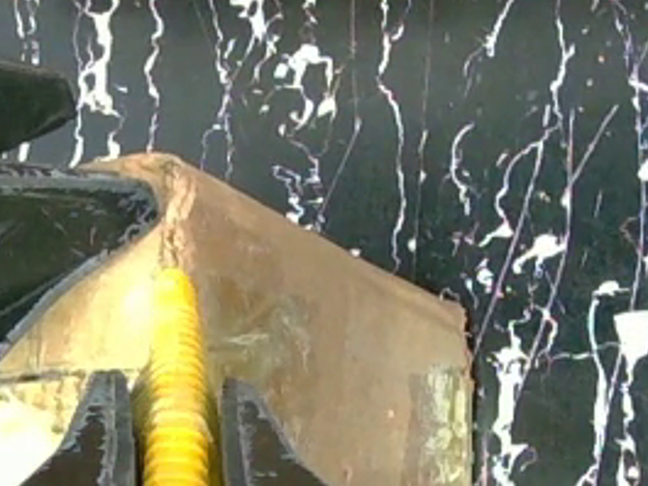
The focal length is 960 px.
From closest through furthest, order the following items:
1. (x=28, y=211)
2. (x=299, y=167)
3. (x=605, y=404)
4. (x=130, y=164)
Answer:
1. (x=28, y=211)
2. (x=130, y=164)
3. (x=605, y=404)
4. (x=299, y=167)

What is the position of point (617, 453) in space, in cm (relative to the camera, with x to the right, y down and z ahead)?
(10.8, 7.9, 36.9)

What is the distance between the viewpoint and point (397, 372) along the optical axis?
1.056 feet

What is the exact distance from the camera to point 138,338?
0.682ft

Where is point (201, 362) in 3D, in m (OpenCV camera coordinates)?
(-0.019, 0.019, 0.146)

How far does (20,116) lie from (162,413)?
0.440 ft

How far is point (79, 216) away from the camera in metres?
0.197

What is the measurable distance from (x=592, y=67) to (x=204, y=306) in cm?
25.2

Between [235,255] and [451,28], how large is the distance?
24.3cm

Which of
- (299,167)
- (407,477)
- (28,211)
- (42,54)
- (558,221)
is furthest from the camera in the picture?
(42,54)

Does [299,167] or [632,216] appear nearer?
[632,216]

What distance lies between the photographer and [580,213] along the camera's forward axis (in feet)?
1.301

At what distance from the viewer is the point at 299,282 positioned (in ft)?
0.866

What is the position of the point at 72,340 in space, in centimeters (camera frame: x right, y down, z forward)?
(-5.8, 2.3, 21.7)

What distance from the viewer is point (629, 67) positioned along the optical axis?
0.403 m

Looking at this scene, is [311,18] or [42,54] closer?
[311,18]

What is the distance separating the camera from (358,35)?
0.461 meters

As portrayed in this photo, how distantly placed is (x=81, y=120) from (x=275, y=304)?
319 millimetres

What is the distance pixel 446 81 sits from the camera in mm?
437

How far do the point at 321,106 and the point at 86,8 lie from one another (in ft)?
0.575

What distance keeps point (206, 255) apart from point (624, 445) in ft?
0.708

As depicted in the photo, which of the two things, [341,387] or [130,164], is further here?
[341,387]

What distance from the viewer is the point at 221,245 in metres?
0.228
